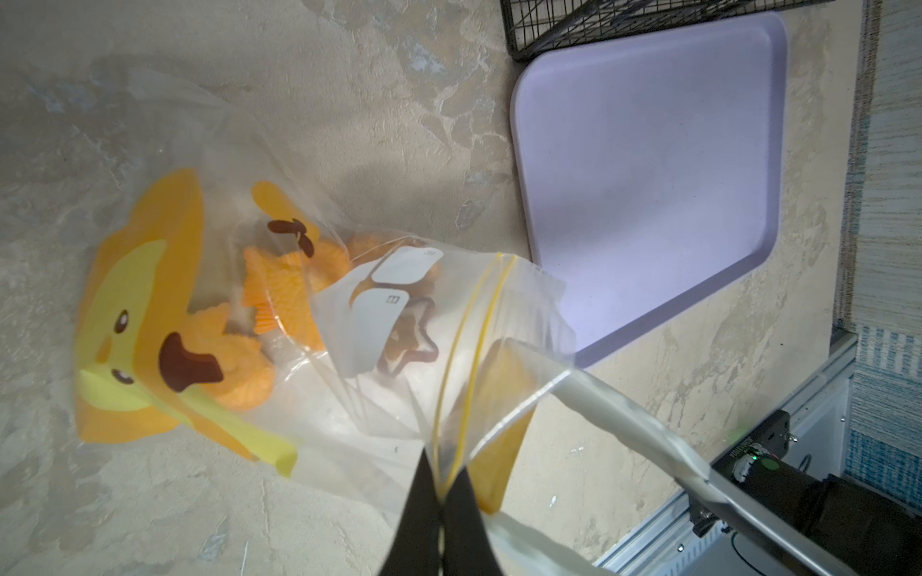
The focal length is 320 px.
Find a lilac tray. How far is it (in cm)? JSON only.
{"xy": [648, 121], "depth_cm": 25.8}
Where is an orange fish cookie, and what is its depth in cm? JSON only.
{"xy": [245, 389], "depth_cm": 16.5}
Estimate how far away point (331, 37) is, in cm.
16.8
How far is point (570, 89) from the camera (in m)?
0.23
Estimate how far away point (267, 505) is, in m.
0.20
